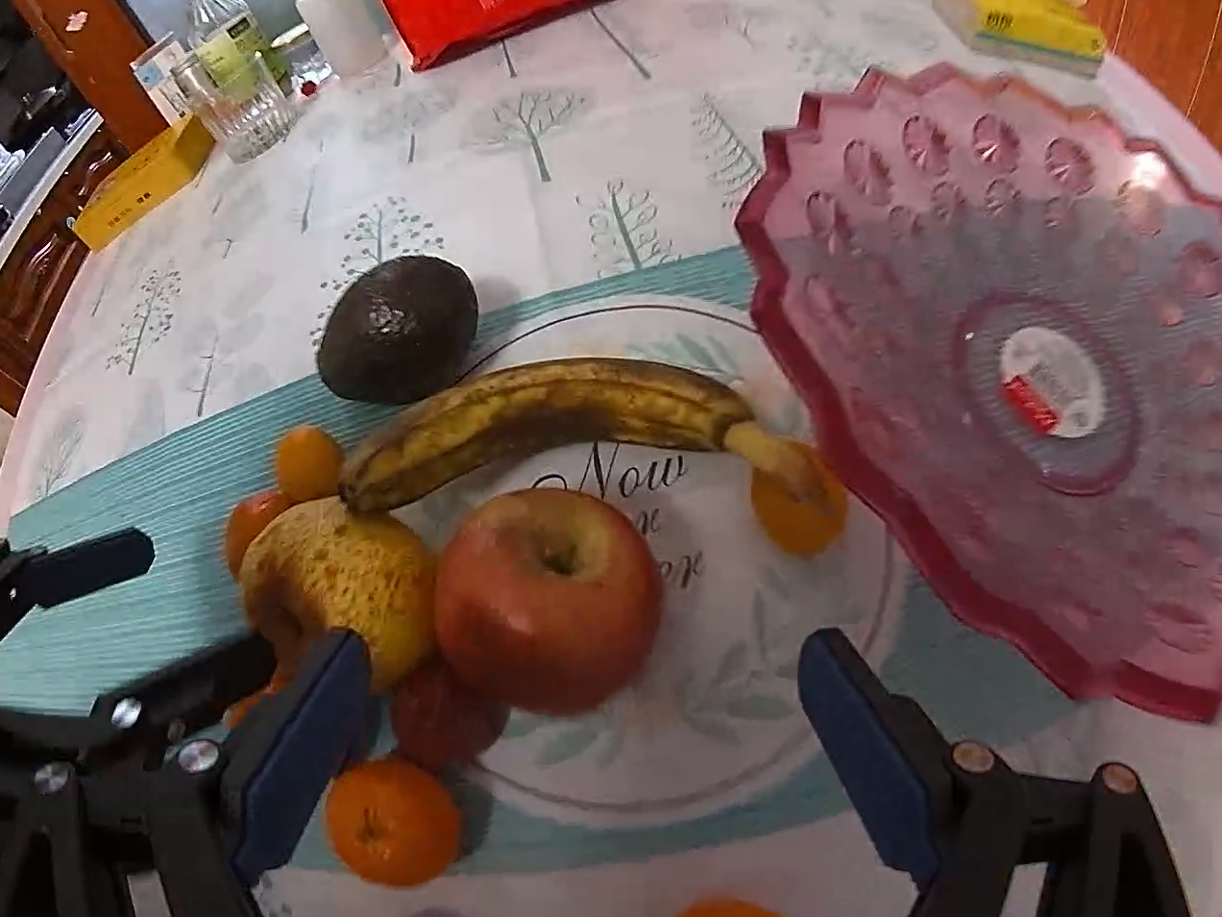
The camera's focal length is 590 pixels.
Pushing it away from the image centre, which direction does the orange located at (392, 821) go: right or left?
Answer:
Left.
If every pixel's x were replaced by width minus x, which side would the yellow box located at (168, 161) land on, left or right?
Answer:
Right.
Say the orange located at (392, 821) is blown rightward. Does it drift toward the edge or the middle of the image?
Answer:
The middle.
If a gradient fades the image to black at its top edge, which of the red apple located at (547, 600) or the orange located at (392, 821) would be dimmed more?
Answer:
The red apple.
